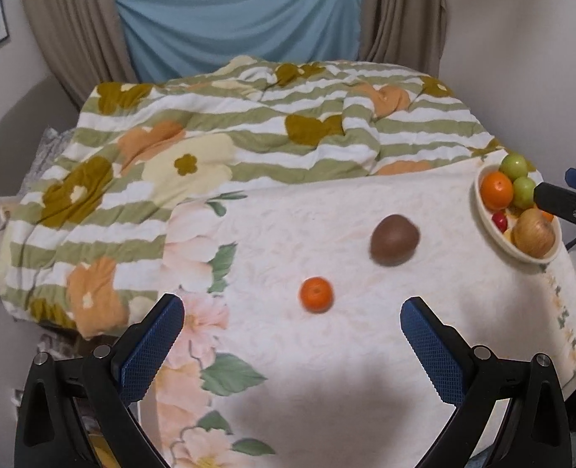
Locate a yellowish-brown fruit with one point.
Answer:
(532, 235)

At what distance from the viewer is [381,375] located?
0.223m

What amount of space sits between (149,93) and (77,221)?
51.0 cm

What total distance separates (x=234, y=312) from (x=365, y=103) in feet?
2.414

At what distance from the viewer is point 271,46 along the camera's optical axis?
1147mm

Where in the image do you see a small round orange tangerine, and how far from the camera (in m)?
[316, 293], 0.251 m

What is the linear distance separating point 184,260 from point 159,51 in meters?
1.393

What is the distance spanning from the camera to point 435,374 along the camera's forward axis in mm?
71

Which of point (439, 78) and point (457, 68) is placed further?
point (439, 78)

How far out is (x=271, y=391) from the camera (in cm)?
22.5

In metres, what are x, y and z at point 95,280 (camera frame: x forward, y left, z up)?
(0.512, 0.491, -0.124)

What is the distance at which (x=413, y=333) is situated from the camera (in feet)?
0.305

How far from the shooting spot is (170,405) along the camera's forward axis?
0.700 ft

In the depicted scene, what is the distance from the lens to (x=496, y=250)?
0.279 meters

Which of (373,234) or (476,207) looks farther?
(476,207)

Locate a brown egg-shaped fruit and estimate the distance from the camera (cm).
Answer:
(393,239), 26.9 cm

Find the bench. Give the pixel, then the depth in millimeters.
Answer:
(337,405), 211 millimeters

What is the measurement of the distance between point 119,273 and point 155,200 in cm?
21.8

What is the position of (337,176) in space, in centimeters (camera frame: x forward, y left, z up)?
(55.3, -11.0, 12.7)

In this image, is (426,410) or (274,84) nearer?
(426,410)

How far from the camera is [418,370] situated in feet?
0.718
